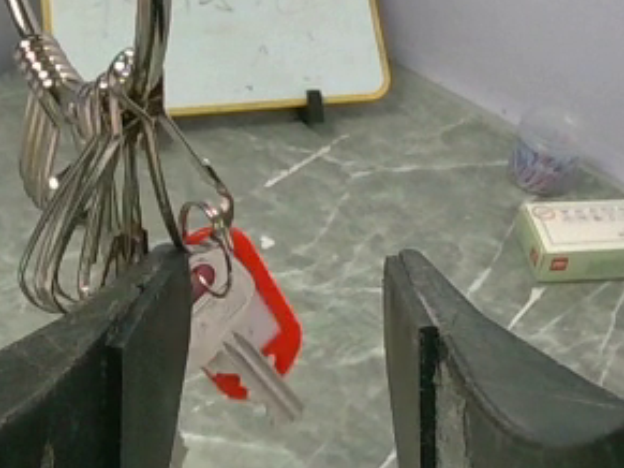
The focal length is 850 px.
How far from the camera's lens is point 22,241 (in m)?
0.63

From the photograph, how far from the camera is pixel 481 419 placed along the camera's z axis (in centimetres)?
7.4

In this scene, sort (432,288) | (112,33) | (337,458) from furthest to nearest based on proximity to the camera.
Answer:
(112,33) → (337,458) → (432,288)

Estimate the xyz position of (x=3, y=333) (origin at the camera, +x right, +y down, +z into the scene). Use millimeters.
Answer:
(-205, 65, 567)

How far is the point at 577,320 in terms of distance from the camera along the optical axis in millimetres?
621

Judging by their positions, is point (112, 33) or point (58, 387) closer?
point (58, 387)

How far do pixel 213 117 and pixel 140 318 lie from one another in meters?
0.66

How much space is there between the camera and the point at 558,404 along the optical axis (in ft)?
0.25

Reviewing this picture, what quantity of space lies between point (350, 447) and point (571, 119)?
34.9 cm

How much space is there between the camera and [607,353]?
602 mm

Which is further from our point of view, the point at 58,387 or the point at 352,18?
the point at 352,18

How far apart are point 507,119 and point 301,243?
0.27 m

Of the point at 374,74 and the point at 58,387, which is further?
the point at 374,74

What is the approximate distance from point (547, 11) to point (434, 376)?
2.286ft

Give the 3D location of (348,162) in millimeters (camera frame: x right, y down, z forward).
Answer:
(31, -63, 727)

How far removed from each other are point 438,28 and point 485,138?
0.12 meters

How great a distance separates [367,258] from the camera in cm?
64.6

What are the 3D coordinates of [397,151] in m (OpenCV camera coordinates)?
(0.076, -0.074, 0.743)

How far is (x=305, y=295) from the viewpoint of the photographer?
615 millimetres

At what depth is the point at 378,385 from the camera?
22.22 inches

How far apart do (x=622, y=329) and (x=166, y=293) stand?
0.55 m

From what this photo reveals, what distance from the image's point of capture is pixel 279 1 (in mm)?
757

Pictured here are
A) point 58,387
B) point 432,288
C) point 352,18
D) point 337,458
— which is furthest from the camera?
point 352,18
